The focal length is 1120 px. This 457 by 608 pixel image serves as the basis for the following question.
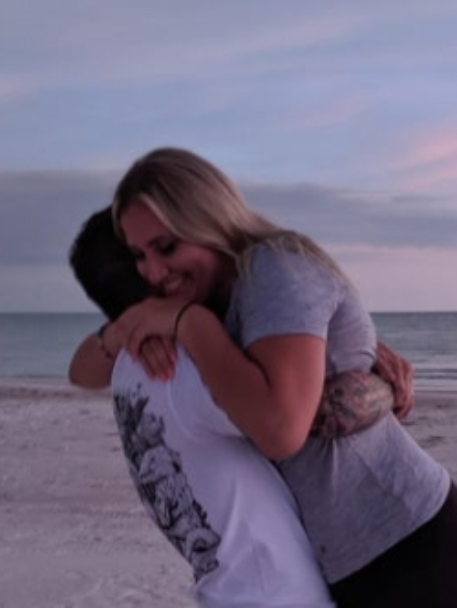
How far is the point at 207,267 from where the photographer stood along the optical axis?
208cm

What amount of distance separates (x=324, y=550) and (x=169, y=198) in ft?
2.33

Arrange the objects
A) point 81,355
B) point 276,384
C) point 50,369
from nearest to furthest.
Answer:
1. point 276,384
2. point 81,355
3. point 50,369

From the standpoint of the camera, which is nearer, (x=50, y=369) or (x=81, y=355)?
(x=81, y=355)

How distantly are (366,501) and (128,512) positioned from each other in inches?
286

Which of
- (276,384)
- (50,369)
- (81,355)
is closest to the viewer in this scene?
(276,384)

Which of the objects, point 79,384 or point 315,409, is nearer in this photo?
point 315,409

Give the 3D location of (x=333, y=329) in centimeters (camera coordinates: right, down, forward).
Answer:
(20, 5, 211)

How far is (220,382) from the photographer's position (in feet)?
6.25

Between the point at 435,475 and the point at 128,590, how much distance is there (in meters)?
4.70

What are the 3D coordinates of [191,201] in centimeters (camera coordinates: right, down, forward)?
(-6, -18, 203)

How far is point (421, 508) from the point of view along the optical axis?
2084 millimetres

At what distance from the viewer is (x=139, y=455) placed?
84.2 inches

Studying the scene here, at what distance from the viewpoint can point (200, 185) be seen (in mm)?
2044

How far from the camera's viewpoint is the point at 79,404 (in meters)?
20.3

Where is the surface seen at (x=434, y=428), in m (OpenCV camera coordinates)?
(2.95, 1.77, 15.81)

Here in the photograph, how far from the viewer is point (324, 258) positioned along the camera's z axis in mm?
2055

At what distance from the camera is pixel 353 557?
206 cm

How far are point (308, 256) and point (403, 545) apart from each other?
573mm

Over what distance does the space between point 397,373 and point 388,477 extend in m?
0.25

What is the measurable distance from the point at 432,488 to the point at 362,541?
179 millimetres

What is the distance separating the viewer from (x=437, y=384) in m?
27.4
